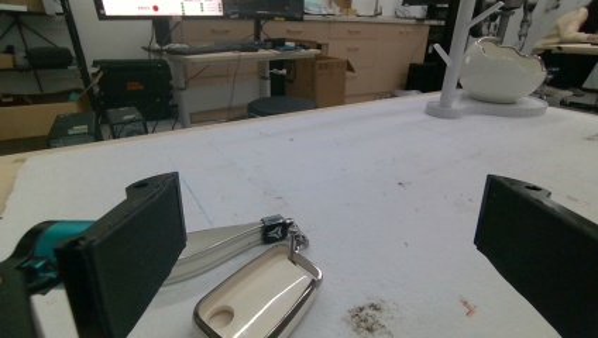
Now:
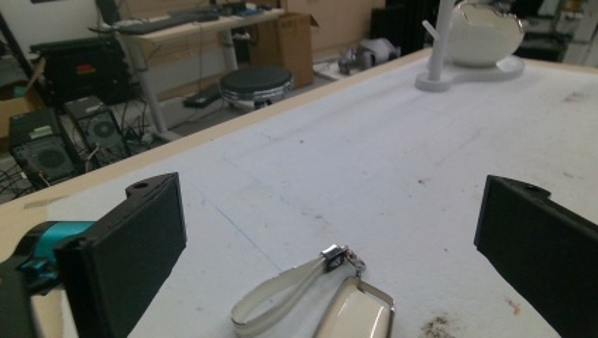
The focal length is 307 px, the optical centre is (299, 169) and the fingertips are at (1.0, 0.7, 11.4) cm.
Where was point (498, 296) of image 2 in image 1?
[453, 295]
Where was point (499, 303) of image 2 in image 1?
[452, 302]
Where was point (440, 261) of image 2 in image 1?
[396, 253]
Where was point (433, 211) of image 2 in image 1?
[405, 209]
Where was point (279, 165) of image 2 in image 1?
[261, 154]
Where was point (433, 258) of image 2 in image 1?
[388, 249]
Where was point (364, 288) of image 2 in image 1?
[296, 259]
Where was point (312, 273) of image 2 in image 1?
[243, 237]
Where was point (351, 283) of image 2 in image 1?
[282, 252]
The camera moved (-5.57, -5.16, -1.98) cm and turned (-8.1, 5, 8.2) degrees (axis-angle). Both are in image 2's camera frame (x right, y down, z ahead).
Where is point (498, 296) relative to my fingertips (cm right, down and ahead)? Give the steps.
Match in image 1: (453, 295)
Lens distortion: small
Without the rotation = (453, 295) rotated by (8.1, -5, -8.2) degrees = (427, 224)
Disparity in y = 224 - 296 = -72 px
Pixels from centre = 224 - 169 = 55 px
Depth = (focal length * move down - pixels from centre * move ahead) / disparity = (307 * (-5.16) - 55 * (-1.98)) / (-72) = (-1584.12 - (-108.9)) / (-72) = -1475.22 / (-72) = 20.5 cm
Right of the camera ≈ 13.5 cm
Down from the camera ≈ 8.6 cm
From the fingertips = (right, down, depth) - fingertips = (13.5, 8.6, 20.5) - (1.0, 0.7, 11.4) = (12.5, 7.9, 9.1) cm
Would the fingertips close on that exact spot? no
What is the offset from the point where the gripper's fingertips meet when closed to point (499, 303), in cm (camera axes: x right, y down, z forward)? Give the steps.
Match in image 1: (452, 302)
Lens distortion: small
Without the rotation = (452, 302) rotated by (8.1, -5, -8.2) degrees = (427, 230)
Disparity in y = 230 - 303 = -73 px
Pixels from centre = 230 - 169 = 61 px
Depth = (focal length * move down - pixels from centre * move ahead) / disparity = (307 * (-5.16) - 61 * (-1.98)) / (-73) = (-1584.12 - (-120.78)) / (-73) = -1463.34 / (-73) = 20.0 cm
Right of the camera ≈ 13.2 cm
Down from the camera ≈ 8.9 cm
From the fingertips = (right, down, depth) - fingertips = (13.2, 8.9, 20.0) - (1.0, 0.7, 11.4) = (12.2, 8.2, 8.6) cm
Would the fingertips close on that exact spot? no
